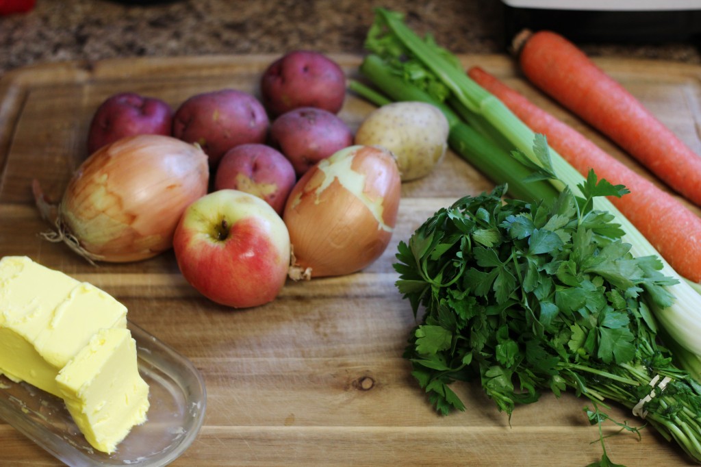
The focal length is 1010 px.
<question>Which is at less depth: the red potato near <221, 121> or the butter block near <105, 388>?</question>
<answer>The butter block.</answer>
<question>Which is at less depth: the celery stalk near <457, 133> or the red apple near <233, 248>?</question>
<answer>The red apple.</answer>
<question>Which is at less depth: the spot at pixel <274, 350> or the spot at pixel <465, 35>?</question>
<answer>The spot at pixel <274, 350>.</answer>
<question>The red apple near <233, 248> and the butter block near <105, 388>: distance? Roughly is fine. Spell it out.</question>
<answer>One hundred ten millimetres.</answer>
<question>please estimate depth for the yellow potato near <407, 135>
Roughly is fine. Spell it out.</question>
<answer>Six hundred seventy-one millimetres.</answer>
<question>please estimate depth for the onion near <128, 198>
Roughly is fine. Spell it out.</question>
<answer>Six hundred sixteen millimetres.</answer>
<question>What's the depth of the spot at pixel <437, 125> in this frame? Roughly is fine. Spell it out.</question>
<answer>Six hundred eighty-three millimetres.</answer>
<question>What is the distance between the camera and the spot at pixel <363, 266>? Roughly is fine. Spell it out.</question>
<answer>Six hundred thirty-eight millimetres.</answer>
